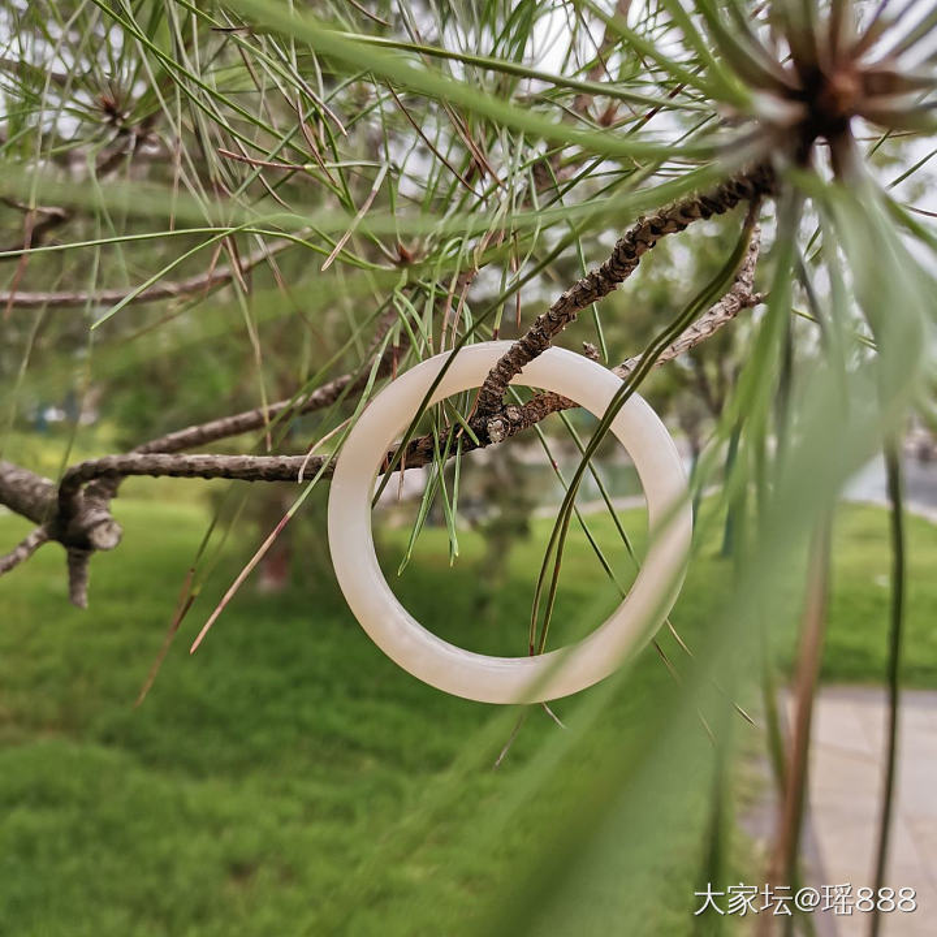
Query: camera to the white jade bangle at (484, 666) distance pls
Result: approx. 26.6 cm
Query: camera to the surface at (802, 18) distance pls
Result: approx. 20.4 cm
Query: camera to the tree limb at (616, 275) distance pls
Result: approx. 25.0 cm
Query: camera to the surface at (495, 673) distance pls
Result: approx. 26.4 cm
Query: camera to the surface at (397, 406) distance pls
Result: approx. 27.0 cm
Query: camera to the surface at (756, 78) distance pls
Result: approx. 21.0 cm
